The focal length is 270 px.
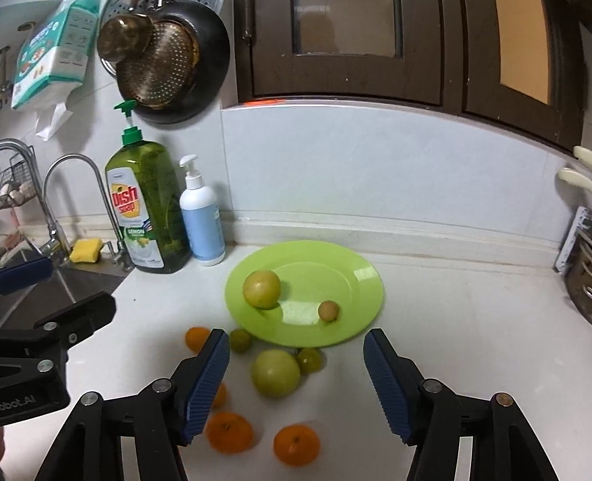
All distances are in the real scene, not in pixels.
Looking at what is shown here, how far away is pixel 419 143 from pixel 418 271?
209 mm

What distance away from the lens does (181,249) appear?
16.84 inches

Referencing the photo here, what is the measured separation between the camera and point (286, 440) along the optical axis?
172 mm

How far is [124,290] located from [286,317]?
29.0 cm

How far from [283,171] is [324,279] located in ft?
0.612

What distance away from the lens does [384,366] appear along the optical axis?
0.279 ft

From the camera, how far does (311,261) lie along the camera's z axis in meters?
0.429

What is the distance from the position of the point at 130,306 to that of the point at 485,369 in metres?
0.513

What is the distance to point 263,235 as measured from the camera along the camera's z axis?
48.1 cm

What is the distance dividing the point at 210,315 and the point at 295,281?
134mm

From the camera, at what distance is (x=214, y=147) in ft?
1.380

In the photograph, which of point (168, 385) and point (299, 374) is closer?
point (168, 385)

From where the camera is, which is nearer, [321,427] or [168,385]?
[168,385]

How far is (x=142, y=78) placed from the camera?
320 mm

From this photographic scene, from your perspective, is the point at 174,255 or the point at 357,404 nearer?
the point at 357,404

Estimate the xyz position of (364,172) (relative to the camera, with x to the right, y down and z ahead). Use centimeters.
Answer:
(10.9, -10.9, 40.6)

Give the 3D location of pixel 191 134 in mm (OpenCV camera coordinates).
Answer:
(-180, -187, 412)

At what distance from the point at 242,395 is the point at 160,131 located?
44.6 centimetres

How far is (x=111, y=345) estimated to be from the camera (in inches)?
11.17

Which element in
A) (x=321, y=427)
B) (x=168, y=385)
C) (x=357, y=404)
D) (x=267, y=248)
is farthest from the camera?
(x=267, y=248)

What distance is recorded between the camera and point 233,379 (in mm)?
257

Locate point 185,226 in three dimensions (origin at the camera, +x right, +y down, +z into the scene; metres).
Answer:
(-0.179, -0.024, 0.406)

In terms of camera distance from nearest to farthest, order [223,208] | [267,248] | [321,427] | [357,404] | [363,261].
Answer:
[321,427], [357,404], [363,261], [267,248], [223,208]
